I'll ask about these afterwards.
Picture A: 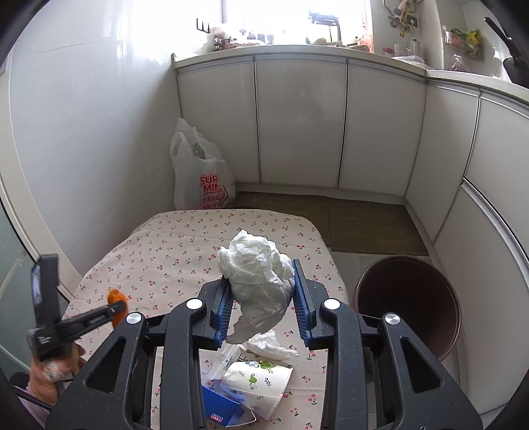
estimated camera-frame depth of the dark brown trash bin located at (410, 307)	376mm.
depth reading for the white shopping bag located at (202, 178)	864mm.
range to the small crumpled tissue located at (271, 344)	238mm.
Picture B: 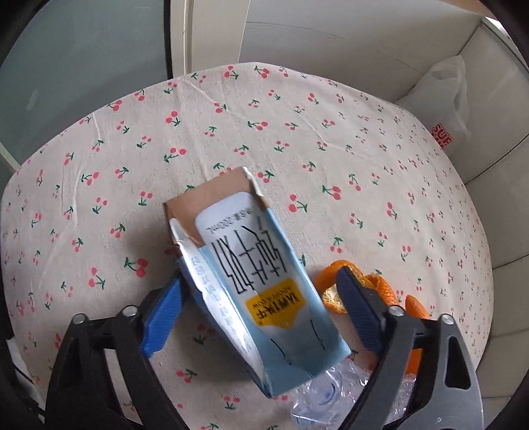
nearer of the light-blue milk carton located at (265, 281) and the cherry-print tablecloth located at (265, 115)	The light-blue milk carton.
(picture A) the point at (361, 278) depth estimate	331mm.
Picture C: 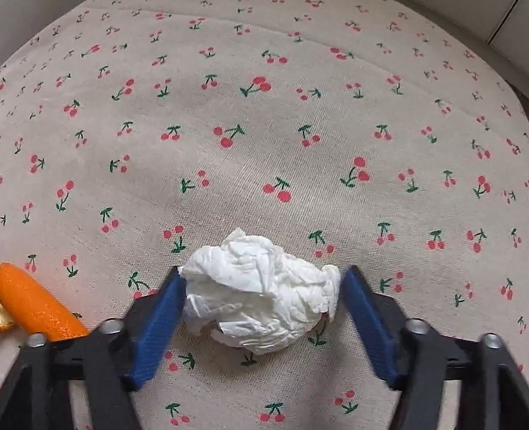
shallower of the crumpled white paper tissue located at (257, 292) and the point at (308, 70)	The crumpled white paper tissue located at (257, 292).
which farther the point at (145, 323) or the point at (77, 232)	The point at (77, 232).
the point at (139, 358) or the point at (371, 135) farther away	The point at (371, 135).
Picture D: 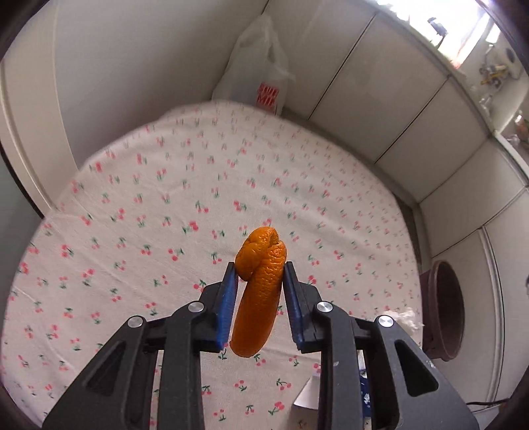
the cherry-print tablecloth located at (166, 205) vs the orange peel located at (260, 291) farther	The cherry-print tablecloth.
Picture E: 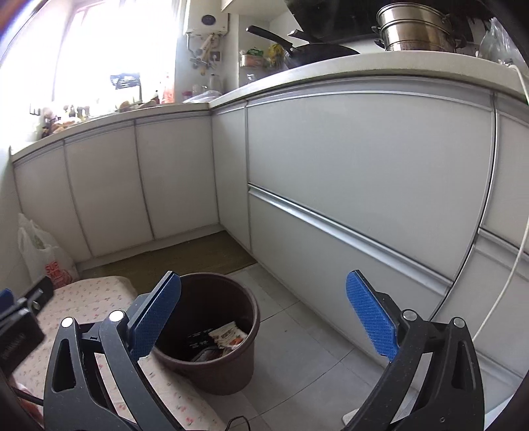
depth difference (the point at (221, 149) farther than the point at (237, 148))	138mm.
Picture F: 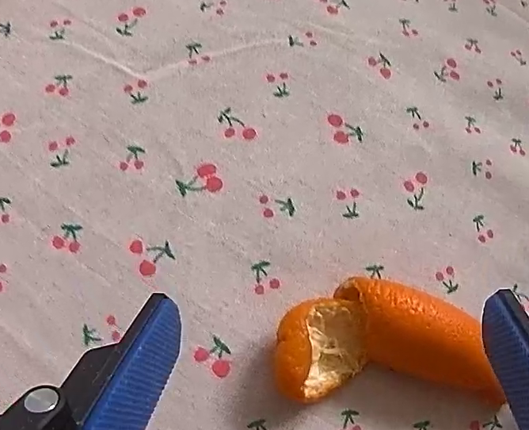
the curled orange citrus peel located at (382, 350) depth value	165mm.
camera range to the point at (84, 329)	158mm.
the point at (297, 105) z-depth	207mm.
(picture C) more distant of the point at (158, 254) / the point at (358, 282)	The point at (158, 254).
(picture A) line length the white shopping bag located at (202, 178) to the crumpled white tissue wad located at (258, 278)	843mm.
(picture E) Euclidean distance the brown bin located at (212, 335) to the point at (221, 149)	784mm.
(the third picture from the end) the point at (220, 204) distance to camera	241mm.
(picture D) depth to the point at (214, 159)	277mm.
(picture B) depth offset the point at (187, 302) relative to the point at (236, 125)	-55mm.
